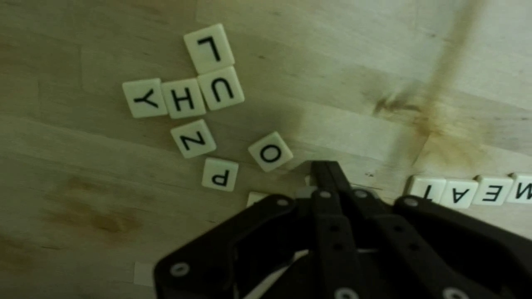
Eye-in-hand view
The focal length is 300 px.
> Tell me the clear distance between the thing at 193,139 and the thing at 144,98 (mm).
9
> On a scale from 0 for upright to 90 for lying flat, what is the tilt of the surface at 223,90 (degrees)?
89
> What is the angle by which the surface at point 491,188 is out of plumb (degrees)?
88
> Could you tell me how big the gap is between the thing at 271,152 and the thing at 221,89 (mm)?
24
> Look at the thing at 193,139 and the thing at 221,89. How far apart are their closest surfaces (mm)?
9
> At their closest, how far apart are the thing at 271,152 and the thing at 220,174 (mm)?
10
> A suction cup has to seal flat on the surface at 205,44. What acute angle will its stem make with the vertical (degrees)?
1
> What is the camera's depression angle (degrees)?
63
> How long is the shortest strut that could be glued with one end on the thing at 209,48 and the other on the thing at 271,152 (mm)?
41
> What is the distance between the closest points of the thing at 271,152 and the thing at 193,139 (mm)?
18
